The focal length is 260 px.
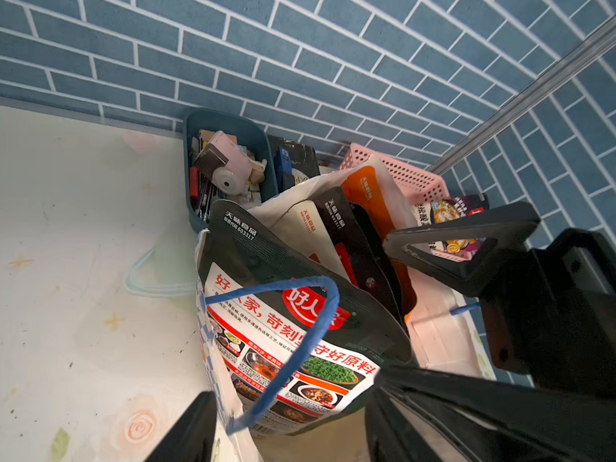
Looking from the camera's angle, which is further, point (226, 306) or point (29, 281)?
point (29, 281)

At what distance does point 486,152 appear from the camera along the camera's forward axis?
77.2cm

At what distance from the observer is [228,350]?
20.9 centimetres

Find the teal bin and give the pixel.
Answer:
[225, 124]

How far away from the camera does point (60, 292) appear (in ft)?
1.053

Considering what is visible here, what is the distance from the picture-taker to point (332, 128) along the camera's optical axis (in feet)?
2.128

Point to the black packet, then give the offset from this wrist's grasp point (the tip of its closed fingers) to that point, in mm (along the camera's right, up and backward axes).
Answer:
(289, 332), offset (-9, -18, -102)

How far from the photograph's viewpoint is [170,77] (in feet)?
1.463

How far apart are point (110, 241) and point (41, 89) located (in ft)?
0.894

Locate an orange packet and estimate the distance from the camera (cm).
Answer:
(367,192), 27.6 cm

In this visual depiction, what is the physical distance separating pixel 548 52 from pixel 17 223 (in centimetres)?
100.7

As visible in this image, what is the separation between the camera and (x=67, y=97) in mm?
428

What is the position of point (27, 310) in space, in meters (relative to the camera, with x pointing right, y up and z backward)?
(-0.355, -0.093, -0.297)

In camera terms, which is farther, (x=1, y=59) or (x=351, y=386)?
(x=1, y=59)

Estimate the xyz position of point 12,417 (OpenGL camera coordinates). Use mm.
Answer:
(-329, -193, -253)

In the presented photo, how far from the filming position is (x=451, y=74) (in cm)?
59.2

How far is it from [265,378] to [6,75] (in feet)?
1.883

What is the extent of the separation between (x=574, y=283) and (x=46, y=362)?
49.0 cm

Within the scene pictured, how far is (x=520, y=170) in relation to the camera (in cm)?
70.9
